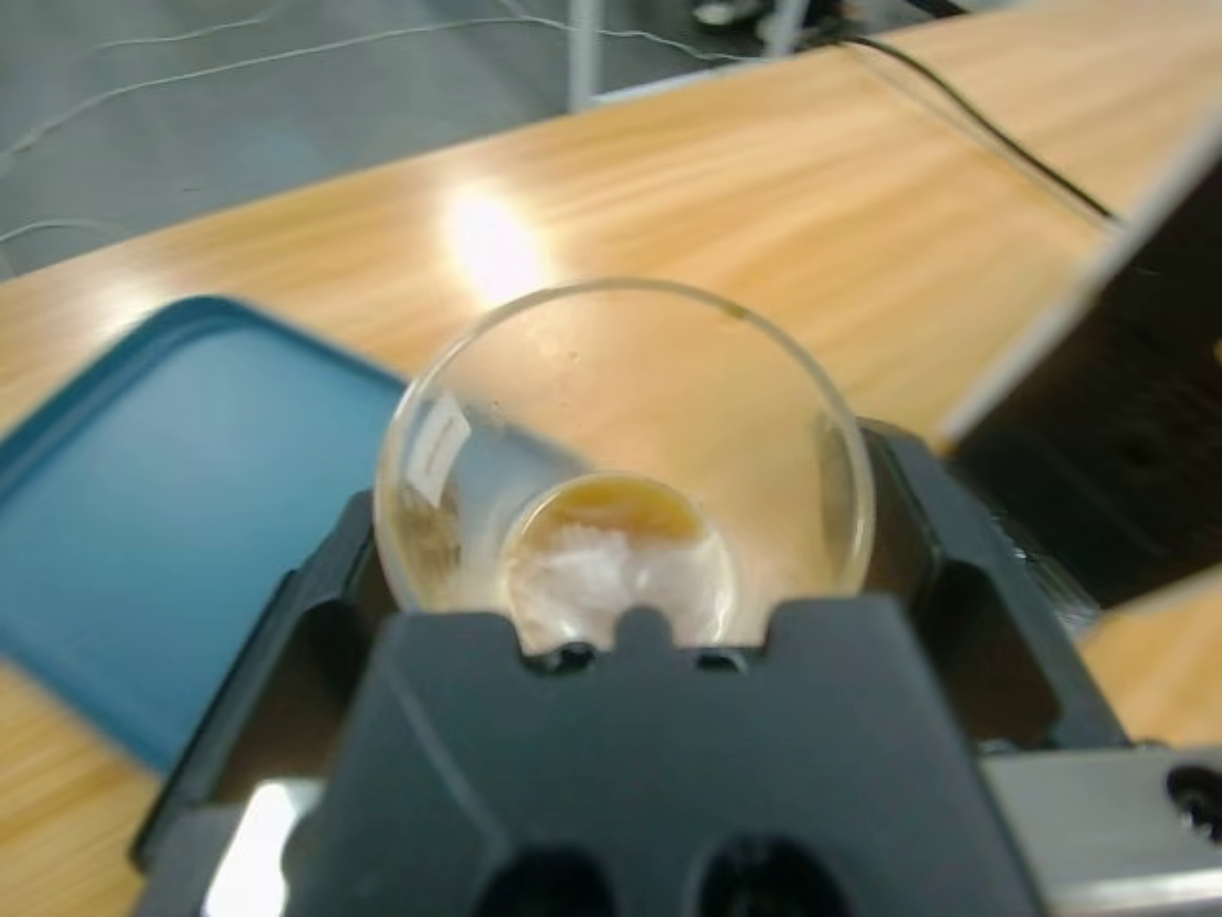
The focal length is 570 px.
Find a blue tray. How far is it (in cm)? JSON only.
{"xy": [174, 497], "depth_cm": 22.9}
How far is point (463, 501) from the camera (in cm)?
10.6
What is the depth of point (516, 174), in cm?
34.5
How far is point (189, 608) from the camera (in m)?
0.209
